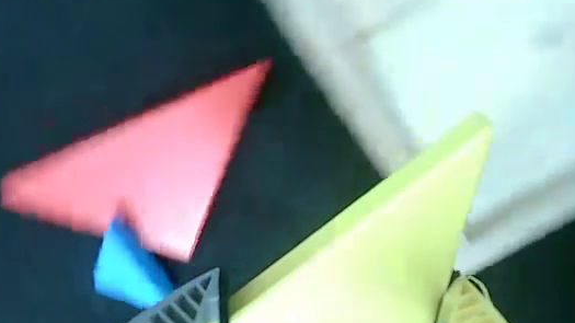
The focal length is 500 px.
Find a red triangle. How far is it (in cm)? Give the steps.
Position in the image: (146, 181)
Edges: (128, 118), (190, 257)
Size in the image = √((190 - 128)² + (257 - 118)²) = 152 px
True size ≈ 5.2 cm
Depth = focal length · true size / size in the image = 500 · 5.2 / 152 = 17.1 cm
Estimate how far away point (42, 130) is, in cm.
16.1
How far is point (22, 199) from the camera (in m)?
0.172
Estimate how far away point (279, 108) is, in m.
0.156
